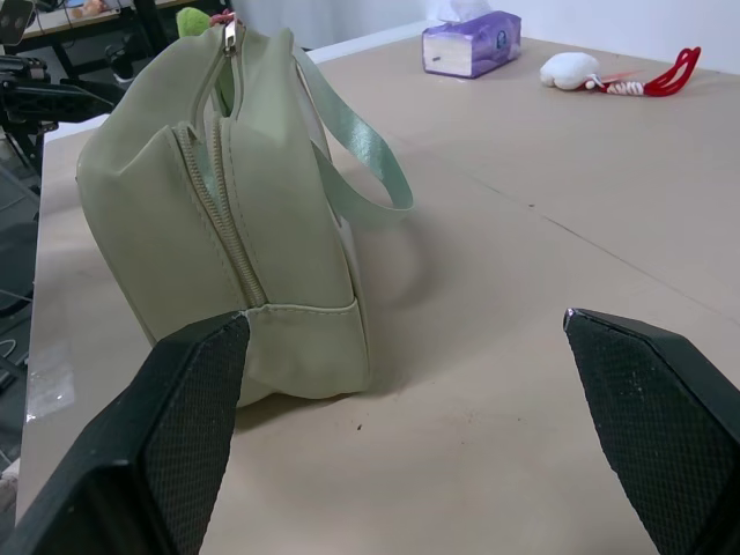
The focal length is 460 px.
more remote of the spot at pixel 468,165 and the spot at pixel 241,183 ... spot at pixel 468,165
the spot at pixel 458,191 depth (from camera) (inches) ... 14.9
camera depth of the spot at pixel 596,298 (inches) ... 10.2
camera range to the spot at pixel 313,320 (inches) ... 7.9
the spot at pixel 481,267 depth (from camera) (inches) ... 11.7
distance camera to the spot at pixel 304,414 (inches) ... 8.9
